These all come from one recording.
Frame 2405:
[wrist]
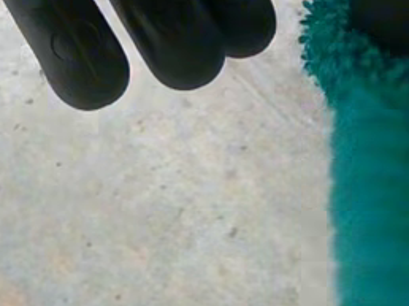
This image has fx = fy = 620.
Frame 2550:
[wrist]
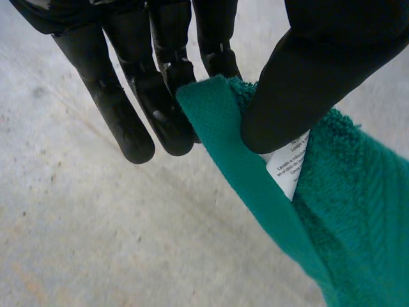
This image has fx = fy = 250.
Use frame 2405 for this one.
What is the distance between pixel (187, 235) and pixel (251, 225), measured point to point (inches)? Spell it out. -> three inches
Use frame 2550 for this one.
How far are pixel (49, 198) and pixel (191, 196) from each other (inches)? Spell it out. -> fourteen inches
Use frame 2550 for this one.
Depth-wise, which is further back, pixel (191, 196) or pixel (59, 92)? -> pixel (59, 92)
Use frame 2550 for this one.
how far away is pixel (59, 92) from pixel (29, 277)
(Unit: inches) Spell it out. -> twenty-one inches
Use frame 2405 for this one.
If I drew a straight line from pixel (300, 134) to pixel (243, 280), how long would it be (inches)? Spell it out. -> seven inches
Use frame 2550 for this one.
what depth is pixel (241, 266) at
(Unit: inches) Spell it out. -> twenty-three inches
